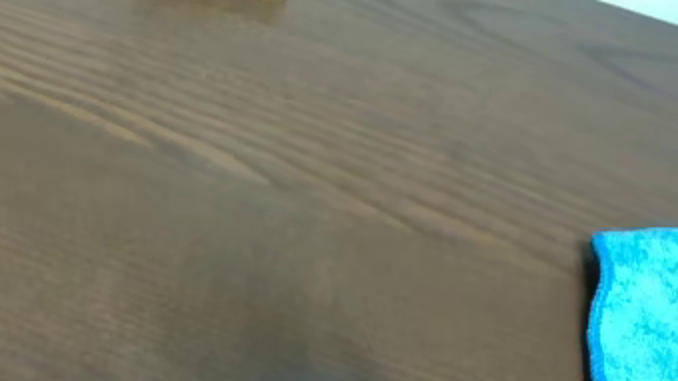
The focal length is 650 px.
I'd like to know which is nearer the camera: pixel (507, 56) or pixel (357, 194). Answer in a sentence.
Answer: It looks like pixel (357, 194) is nearer.
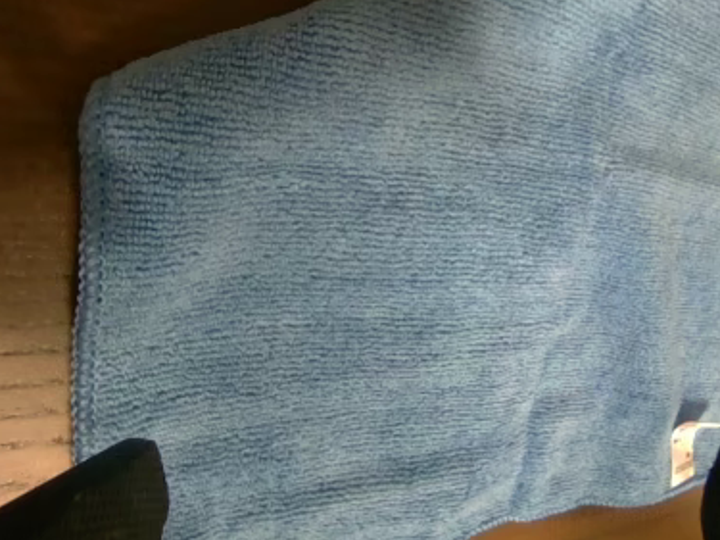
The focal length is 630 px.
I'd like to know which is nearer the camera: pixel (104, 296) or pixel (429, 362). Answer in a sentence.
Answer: It looks like pixel (104, 296) is nearer.
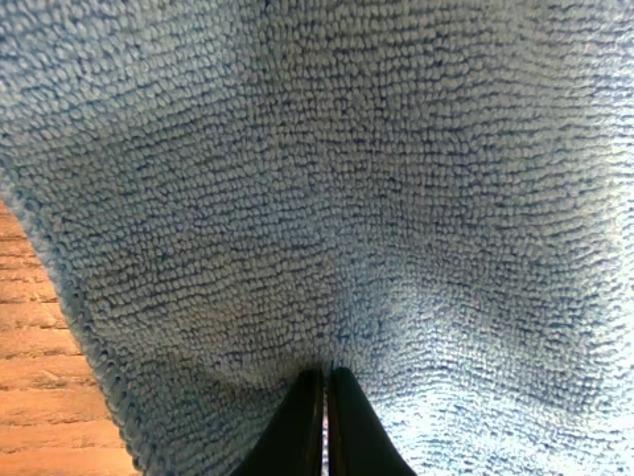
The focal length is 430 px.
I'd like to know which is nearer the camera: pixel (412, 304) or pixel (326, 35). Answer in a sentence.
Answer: It looks like pixel (326, 35) is nearer.
